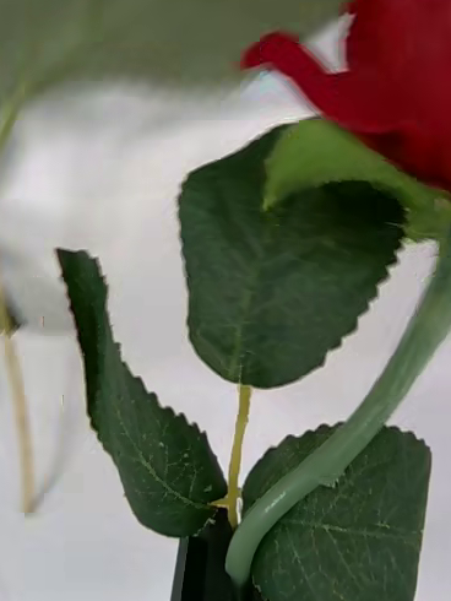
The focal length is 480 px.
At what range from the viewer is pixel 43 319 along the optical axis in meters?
0.199

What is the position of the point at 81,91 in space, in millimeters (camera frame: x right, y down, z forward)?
(-51, -75, 169)

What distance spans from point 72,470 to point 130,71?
16.9 centimetres

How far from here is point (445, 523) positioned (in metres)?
0.206

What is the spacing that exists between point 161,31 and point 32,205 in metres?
0.080

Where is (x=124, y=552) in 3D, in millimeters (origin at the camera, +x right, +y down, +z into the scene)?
(-47, 118, 231)

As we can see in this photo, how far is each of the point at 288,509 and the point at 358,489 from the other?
0.012m

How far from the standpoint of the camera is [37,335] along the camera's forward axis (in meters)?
0.201

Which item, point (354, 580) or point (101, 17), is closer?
point (354, 580)

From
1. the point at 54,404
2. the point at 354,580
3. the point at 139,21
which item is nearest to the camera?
the point at 354,580

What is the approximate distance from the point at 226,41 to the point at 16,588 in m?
0.268

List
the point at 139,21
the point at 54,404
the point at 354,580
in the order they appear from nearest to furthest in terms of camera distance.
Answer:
the point at 354,580
the point at 139,21
the point at 54,404

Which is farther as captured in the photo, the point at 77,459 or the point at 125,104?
the point at 77,459

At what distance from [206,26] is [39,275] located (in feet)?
0.368

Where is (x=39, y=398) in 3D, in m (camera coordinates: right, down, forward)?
(-0.080, 0.042, 0.211)

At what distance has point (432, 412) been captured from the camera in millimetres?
191

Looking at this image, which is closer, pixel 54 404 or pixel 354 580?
pixel 354 580

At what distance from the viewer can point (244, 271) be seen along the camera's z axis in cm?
8.5

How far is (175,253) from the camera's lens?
18.4 cm

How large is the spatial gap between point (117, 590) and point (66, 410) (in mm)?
99

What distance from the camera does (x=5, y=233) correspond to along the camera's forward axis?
0.189 m

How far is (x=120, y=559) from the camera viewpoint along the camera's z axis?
233 millimetres

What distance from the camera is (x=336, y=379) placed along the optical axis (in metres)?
0.192
